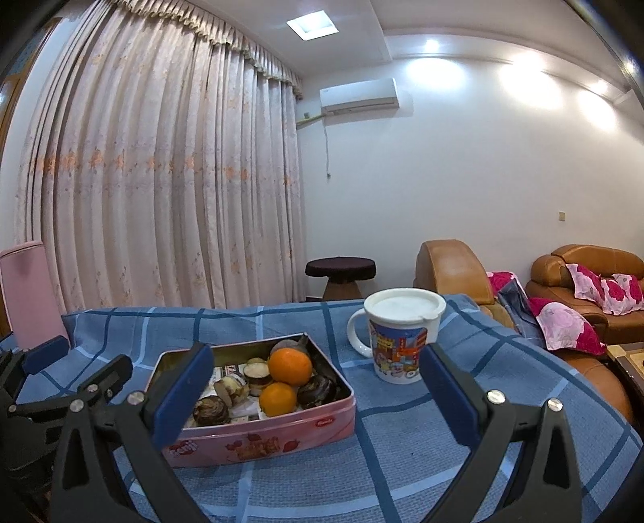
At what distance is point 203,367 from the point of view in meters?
0.095

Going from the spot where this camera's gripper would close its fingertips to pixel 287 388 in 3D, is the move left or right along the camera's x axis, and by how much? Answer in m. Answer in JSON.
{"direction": "left", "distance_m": 0.028}

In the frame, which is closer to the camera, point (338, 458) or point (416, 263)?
point (338, 458)

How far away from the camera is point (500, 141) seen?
1.625 metres

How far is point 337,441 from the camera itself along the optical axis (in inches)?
7.48

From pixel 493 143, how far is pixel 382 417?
2.648 metres

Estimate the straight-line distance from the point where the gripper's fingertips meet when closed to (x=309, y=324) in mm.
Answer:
239

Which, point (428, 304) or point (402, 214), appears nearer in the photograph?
point (428, 304)

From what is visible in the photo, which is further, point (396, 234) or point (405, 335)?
point (396, 234)

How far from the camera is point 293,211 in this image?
95.59 inches

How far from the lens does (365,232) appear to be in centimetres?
247.2

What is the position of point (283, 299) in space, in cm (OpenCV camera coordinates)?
(-29.6, 23.8, 237.6)

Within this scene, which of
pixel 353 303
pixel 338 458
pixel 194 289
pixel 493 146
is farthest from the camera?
pixel 493 146

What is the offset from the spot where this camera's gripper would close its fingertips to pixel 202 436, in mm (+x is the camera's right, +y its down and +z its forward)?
(-88, 89, 19)

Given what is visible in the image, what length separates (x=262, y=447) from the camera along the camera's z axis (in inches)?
6.57

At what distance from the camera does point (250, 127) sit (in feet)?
5.730

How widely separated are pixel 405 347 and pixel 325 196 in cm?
248.2

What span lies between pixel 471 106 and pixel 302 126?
1883 mm

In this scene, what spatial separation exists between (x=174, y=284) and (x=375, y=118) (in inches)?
92.99

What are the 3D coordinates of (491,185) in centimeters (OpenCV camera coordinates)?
(169.9, -86.1, 179.9)

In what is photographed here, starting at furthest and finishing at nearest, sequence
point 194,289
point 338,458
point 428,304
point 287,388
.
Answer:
point 194,289, point 428,304, point 287,388, point 338,458

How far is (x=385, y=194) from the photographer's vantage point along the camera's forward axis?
2.293 meters

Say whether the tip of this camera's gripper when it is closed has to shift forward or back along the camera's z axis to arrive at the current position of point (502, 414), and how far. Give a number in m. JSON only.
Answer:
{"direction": "back", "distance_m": 0.078}

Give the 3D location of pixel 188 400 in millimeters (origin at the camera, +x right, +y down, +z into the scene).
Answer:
(-49, 49, 78)

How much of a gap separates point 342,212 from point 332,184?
12.82 inches

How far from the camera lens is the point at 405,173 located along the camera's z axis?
7.068 feet

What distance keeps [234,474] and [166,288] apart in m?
1.352
